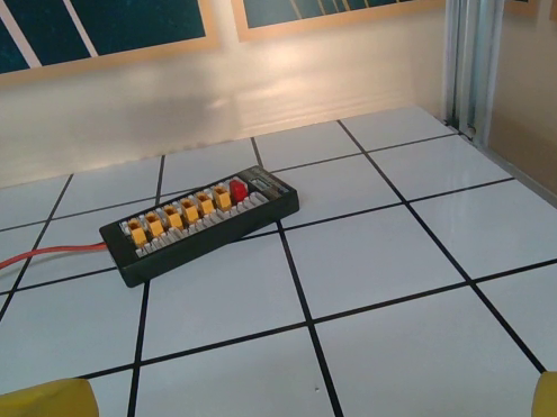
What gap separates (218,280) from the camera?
30.1 cm

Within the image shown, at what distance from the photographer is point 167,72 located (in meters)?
0.47

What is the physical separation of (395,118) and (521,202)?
202 mm

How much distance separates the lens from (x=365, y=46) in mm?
483

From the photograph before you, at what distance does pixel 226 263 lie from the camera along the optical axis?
1.037 feet

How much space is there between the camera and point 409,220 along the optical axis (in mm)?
326

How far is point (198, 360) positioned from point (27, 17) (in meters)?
0.36

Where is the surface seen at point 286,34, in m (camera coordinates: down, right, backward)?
(-0.177, 0.009, -0.464)

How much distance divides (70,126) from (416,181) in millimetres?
353

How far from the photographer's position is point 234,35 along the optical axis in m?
0.46

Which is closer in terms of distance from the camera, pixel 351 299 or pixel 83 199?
pixel 351 299

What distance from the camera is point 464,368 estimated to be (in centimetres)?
21.1

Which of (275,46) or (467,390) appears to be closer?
(467,390)

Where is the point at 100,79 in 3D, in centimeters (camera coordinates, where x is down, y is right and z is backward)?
(-12.8, -17.7, -45.9)

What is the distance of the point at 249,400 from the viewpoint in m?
0.22

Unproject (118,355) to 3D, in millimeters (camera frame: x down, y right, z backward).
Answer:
(85, -92, -256)

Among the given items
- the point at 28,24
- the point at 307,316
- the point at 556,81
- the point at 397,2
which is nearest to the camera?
the point at 307,316

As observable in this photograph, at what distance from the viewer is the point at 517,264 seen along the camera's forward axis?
0.27 meters

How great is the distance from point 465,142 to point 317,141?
0.15 m

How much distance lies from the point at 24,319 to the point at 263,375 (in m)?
0.18

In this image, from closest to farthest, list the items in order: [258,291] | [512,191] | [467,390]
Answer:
[467,390] → [258,291] → [512,191]

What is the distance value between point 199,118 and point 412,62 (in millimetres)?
244

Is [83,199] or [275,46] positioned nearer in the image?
[83,199]
